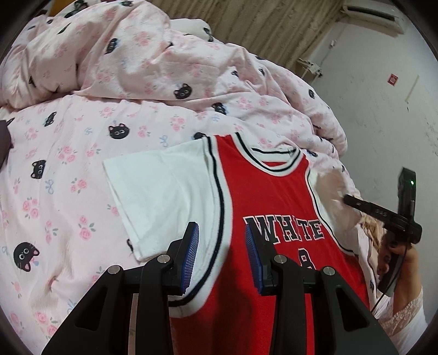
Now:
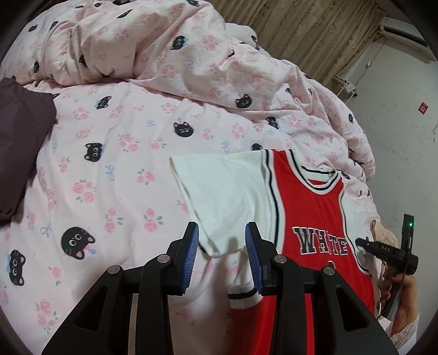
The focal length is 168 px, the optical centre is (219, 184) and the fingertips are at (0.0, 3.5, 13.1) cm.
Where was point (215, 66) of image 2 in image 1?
[146, 61]
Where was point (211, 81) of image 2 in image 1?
[145, 76]
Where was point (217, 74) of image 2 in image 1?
[149, 69]
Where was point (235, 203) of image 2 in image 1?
[169, 199]
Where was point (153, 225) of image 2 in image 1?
[87, 233]
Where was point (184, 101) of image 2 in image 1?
[122, 103]
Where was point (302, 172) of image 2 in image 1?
[255, 155]
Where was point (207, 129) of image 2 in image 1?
[143, 126]
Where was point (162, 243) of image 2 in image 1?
[96, 249]
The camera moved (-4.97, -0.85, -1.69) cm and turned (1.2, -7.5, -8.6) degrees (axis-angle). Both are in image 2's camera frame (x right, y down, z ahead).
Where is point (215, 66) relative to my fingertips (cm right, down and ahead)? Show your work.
In image 1: (146, 61)
Lens distortion: too large to triangulate
Estimated depth: about 22.0 cm
Right of the camera: about -0.8 cm
Down from the camera: about -18.9 cm
From the fingertips = (right, down, depth) - fingertips = (-0.8, -18.9, 22.0) - (0.0, 3.5, 13.1) = (-0.8, -22.4, 8.9) cm
Would the fingertips close on that exact spot? no
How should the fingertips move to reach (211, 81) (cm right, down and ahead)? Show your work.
In image 1: (145, 76)
Lens distortion: too large to triangulate
Estimated depth: about 23.6 cm
Right of the camera: about -1.3 cm
Down from the camera: about -16.8 cm
From the fingertips = (right, down, depth) - fingertips = (-1.3, -16.8, 23.6) - (0.0, 3.5, 13.1) = (-1.3, -20.3, 10.5) cm
Would the fingertips close on that exact spot? no
